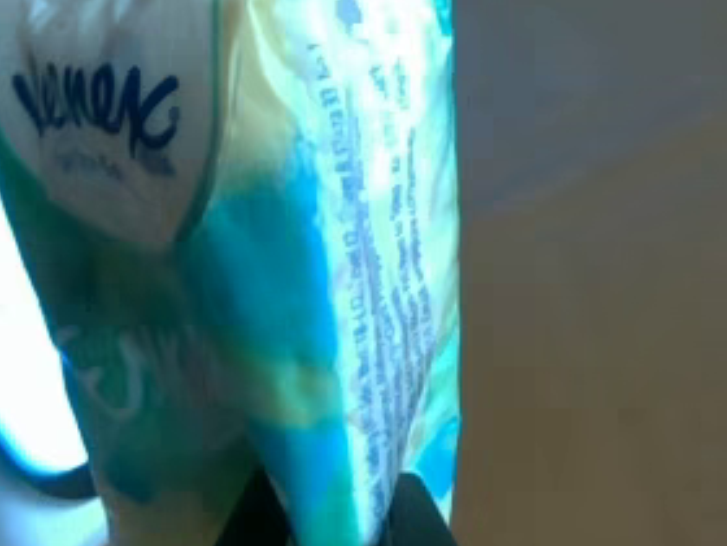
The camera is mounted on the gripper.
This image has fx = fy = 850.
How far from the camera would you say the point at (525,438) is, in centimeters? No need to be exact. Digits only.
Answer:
26
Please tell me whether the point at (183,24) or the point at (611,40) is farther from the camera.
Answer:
point at (611,40)
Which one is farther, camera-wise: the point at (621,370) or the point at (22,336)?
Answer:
point at (621,370)
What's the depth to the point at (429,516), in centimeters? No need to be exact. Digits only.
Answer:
8
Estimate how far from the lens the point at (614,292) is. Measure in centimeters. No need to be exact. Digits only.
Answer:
24
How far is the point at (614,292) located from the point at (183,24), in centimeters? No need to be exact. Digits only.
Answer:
19
